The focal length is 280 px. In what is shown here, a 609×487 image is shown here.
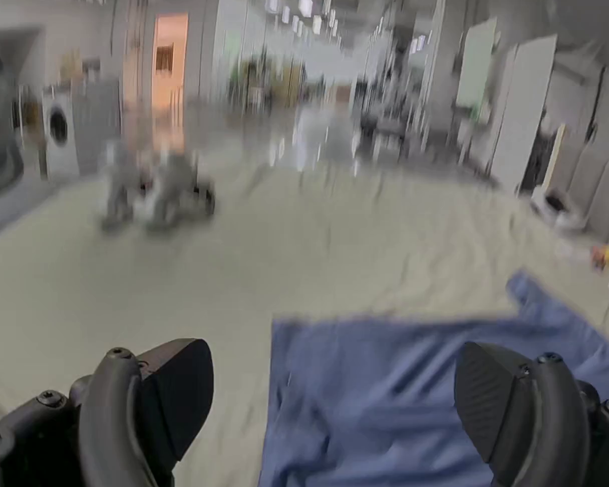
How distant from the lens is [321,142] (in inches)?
153.58

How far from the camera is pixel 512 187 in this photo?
2527 millimetres

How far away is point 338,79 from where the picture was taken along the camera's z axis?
635.6 cm

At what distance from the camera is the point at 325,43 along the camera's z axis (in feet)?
19.627

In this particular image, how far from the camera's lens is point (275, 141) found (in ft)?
12.296

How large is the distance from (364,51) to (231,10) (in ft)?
11.797

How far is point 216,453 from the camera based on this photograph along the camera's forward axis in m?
0.257

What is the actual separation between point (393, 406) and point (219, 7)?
801.4 cm

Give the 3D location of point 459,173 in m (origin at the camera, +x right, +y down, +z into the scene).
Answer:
(1.963, -0.868, 3.194)

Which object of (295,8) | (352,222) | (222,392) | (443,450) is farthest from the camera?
(295,8)

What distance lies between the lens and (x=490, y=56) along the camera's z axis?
274.8 cm

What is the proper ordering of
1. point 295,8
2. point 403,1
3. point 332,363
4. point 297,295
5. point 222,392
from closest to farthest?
point 222,392 → point 332,363 → point 297,295 → point 403,1 → point 295,8

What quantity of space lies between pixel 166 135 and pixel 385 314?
4.273m

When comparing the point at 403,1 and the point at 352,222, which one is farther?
the point at 403,1

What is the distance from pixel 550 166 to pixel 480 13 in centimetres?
581.2

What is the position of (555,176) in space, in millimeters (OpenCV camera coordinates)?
(1185, -292, 971)

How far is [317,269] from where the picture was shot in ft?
1.822

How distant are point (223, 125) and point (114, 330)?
4658mm

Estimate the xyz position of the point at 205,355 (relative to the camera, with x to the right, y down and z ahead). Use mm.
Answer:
(-41, 46, 108)

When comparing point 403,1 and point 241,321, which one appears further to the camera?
point 403,1

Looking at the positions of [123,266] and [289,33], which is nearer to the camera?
[123,266]

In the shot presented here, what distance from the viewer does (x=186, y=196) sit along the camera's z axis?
2.228 ft

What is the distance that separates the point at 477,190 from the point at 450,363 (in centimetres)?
98.7
